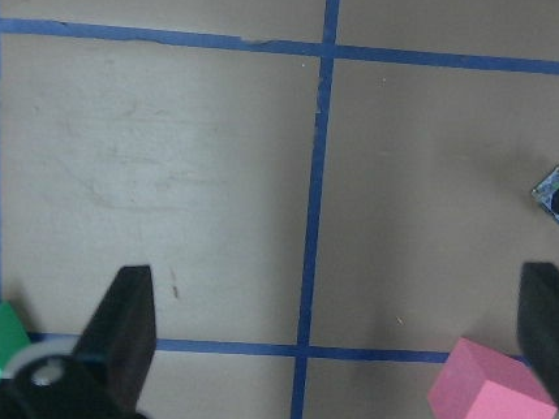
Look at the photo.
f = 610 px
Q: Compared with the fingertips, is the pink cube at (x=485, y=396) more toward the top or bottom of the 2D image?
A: bottom
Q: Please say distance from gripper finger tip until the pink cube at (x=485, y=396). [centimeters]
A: 33.6
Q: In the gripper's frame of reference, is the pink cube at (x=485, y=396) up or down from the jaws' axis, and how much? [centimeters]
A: 20.5 down
